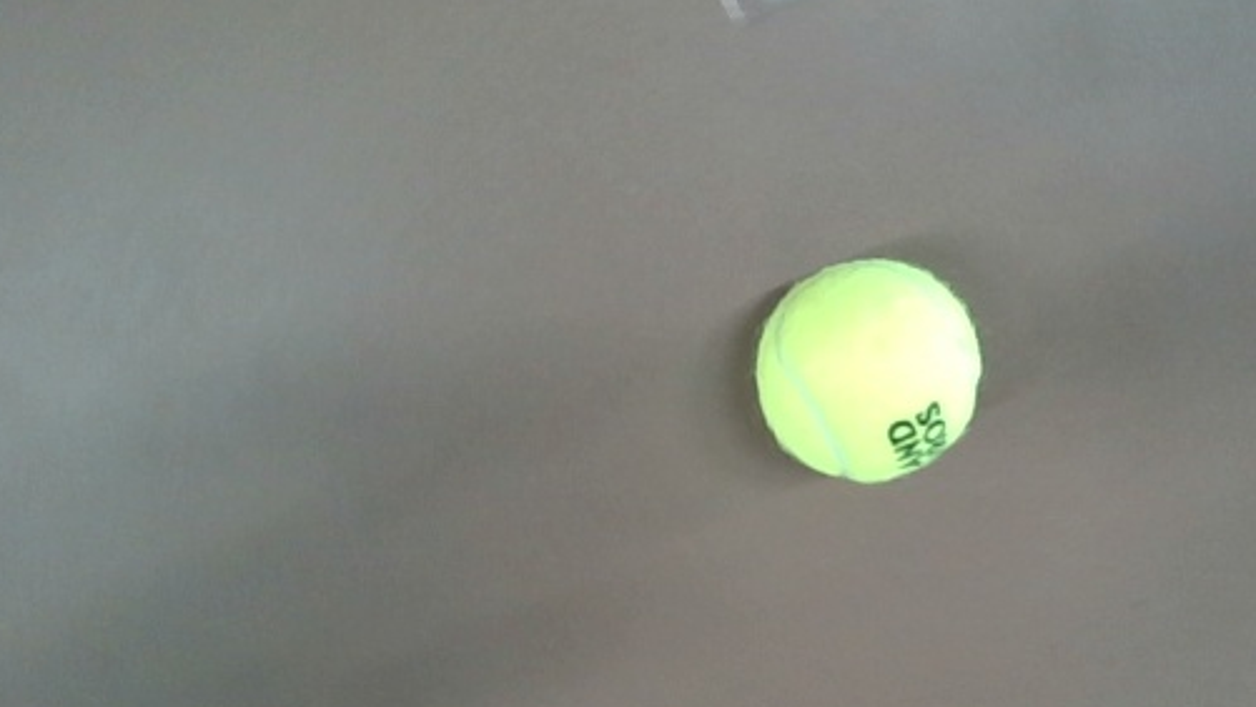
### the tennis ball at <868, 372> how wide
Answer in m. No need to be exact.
0.07 m

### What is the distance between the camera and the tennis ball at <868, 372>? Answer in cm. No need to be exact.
27 cm

